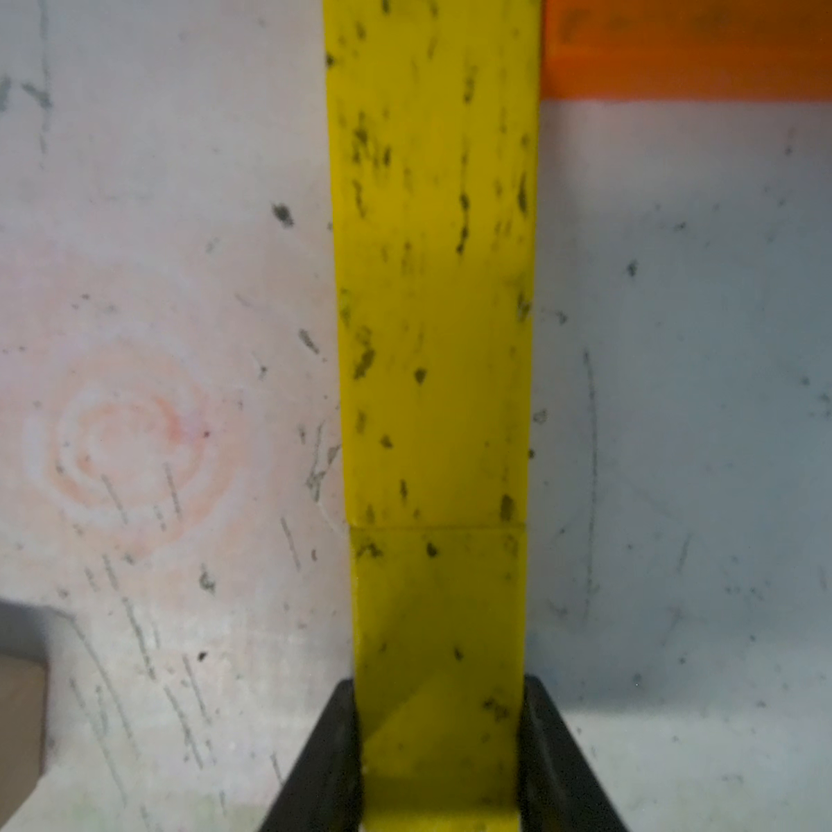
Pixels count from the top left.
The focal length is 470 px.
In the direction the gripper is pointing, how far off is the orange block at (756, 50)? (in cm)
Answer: 1.7 centimetres
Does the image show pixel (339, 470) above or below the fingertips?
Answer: above
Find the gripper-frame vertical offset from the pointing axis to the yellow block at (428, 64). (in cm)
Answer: up 10.1 centimetres
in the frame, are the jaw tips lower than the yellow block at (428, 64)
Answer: yes
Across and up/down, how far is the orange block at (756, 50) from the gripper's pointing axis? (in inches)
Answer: right 1.8 inches, up 4.0 inches
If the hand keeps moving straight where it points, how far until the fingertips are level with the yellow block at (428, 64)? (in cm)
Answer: 1.5 centimetres
